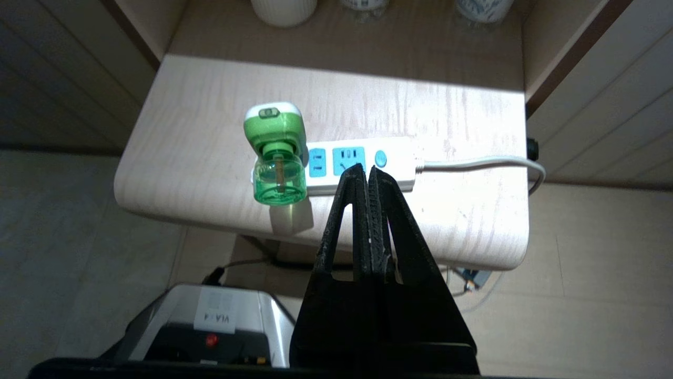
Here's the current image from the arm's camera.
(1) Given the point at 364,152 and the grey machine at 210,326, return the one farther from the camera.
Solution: grey machine at 210,326
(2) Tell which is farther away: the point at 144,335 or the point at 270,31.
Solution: point at 144,335
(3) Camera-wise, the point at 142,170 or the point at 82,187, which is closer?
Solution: point at 142,170
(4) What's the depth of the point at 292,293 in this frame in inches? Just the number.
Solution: 40.2
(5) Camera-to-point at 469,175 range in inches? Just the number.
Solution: 14.5
